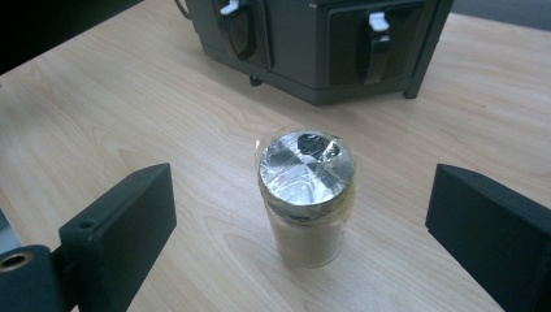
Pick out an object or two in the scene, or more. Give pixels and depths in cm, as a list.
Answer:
- jar (306, 198): 18.2 cm

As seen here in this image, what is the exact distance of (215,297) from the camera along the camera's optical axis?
0.262 m

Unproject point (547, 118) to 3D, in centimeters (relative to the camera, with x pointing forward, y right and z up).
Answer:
(32.9, 31.9, 4.3)

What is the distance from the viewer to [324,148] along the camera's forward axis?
0.688 ft

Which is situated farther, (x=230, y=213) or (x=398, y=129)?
(x=398, y=129)

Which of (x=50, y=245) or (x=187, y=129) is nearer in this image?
(x=50, y=245)

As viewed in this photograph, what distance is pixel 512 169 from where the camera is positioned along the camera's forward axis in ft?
0.975

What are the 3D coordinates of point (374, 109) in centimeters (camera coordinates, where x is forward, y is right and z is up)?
(37.6, 13.3, 6.1)

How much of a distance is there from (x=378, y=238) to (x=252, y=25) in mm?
283

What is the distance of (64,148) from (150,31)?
1.066 feet

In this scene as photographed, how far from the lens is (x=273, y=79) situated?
41.3cm

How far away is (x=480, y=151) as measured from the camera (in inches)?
12.42

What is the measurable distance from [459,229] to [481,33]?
1.638 ft

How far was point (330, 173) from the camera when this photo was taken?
0.195m

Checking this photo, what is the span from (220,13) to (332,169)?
0.263m

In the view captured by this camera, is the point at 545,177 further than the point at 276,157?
Yes

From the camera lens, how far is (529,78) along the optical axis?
0.371 metres

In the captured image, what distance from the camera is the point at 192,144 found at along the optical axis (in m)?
0.385
